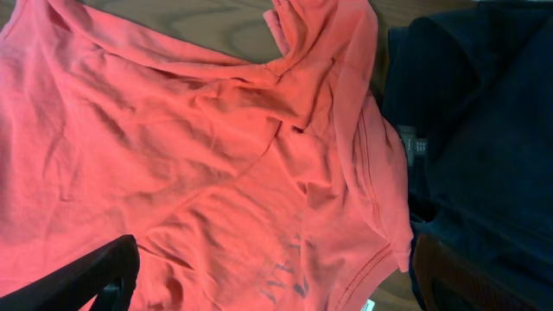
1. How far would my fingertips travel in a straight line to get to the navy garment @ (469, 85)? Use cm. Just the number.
23.6
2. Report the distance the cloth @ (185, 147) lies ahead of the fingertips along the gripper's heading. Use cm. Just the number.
24.0
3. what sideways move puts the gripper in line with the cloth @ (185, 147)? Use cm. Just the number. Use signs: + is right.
-10.9
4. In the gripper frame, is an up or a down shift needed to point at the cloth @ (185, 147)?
down
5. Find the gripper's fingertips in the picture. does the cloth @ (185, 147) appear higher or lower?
higher
